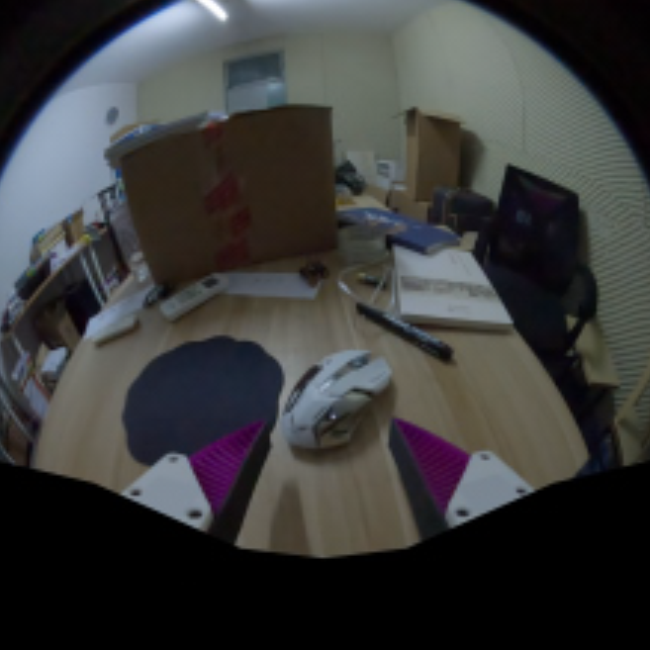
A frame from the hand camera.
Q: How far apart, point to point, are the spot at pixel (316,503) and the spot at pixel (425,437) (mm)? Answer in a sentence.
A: The direct distance between the spot at pixel (316,503) and the spot at pixel (425,437) works out to 119 millimetres.
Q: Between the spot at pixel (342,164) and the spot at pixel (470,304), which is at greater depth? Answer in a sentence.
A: Between the spot at pixel (342,164) and the spot at pixel (470,304), the greater distance from the camera belongs to the spot at pixel (342,164).
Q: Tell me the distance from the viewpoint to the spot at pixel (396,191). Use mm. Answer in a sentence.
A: From the viewpoint of this photo, the spot at pixel (396,191) is 2221 millimetres away.
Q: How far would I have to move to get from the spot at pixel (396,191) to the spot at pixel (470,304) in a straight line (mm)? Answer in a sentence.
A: The distance from the spot at pixel (396,191) to the spot at pixel (470,304) is 2317 millimetres.
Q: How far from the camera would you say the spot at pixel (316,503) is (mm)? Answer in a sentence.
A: The depth of the spot at pixel (316,503) is 176 millimetres.
